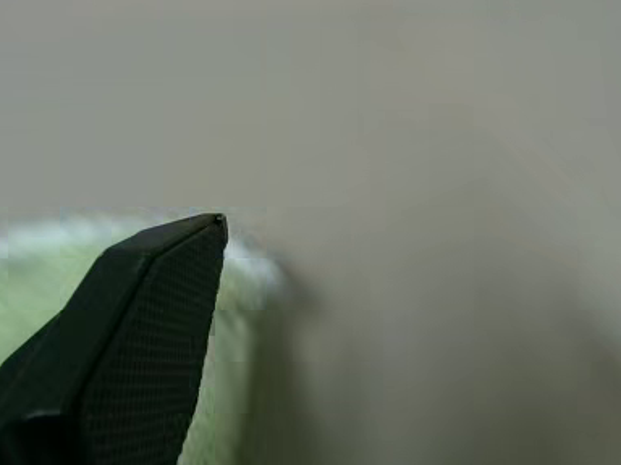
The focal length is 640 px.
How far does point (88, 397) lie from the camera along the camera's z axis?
63 mm

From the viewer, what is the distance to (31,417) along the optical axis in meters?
0.06

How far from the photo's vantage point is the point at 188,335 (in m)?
0.09

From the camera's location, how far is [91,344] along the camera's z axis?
67mm

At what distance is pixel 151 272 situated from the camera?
0.08 metres

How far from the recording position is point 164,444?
0.260 ft

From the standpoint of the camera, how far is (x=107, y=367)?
0.219ft

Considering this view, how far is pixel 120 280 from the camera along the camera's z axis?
0.248ft

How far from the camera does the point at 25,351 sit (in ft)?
0.23
